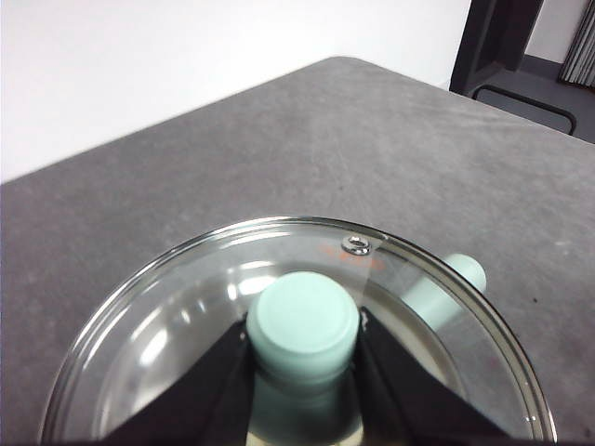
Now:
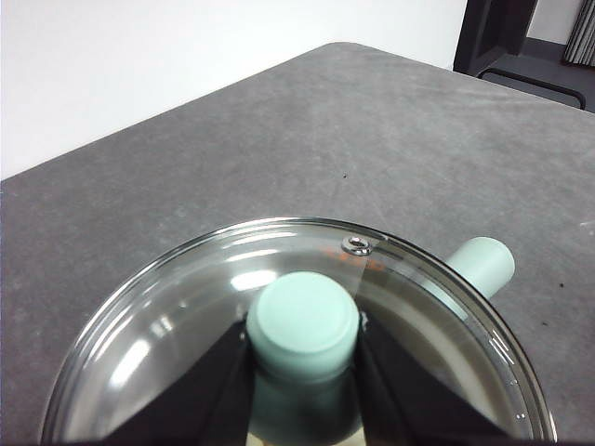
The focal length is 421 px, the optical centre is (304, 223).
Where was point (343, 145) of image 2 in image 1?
[340, 158]
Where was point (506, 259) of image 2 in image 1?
[478, 276]
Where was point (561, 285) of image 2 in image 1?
[535, 300]
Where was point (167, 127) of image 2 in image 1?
[174, 133]
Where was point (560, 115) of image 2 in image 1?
[545, 139]
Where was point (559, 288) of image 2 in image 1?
[532, 303]
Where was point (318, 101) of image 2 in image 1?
[318, 114]
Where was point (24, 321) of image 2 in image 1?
[39, 312]
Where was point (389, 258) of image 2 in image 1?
moved
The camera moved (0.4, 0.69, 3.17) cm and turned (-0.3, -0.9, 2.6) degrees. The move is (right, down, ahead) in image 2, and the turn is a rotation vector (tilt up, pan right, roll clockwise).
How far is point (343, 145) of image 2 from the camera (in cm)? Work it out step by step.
Match in image 1: (340, 158)
Lens distortion: small
Corrected for the turn = (340, 158) rotated by (0.3, 0.9, -2.6) degrees = (344, 154)
Parallax in y = 154 - 145 = 9 px, too small to triangulate
Estimated depth ≈ 55.8 cm
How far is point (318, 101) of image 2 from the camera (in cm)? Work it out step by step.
Match in image 1: (318, 114)
Lens distortion: small
Corrected for the turn = (318, 114) rotated by (0.3, 0.9, -2.6) degrees = (320, 111)
Parallax in y = 111 - 101 = 10 px
Pixels from centre = 111 - 223 = -112 px
Depth = (focal length * move down - pixels from centre * move ahead) / parallax = (421 * 0.69 - (-112) * 3.17) / 10 = (290.49 - (-355.04)) / 10 = 645.53 / 10 = 64.6 cm
